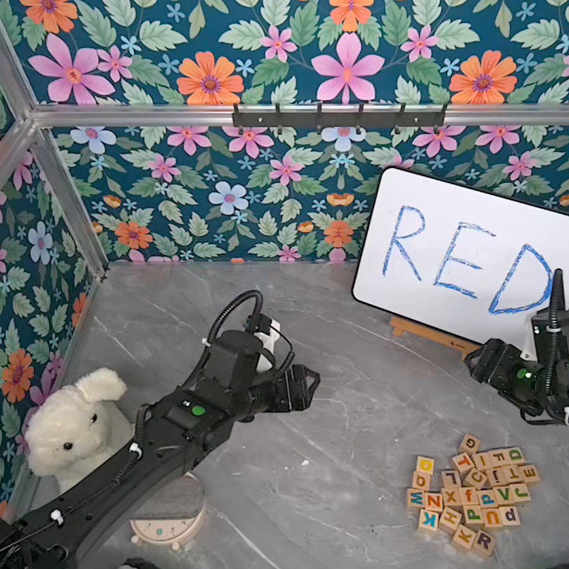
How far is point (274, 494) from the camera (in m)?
0.879
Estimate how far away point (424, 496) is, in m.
0.847
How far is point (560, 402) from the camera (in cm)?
55.8
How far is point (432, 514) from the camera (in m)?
0.825
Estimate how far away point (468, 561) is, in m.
0.810
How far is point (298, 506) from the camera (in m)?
0.866
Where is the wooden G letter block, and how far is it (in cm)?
(470, 442), 90.6 cm
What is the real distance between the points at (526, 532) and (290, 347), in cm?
53.0
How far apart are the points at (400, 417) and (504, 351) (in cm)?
33.6
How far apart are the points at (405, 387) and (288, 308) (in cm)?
32.3
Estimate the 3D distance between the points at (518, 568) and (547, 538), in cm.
8.0
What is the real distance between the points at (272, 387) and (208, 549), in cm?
32.2
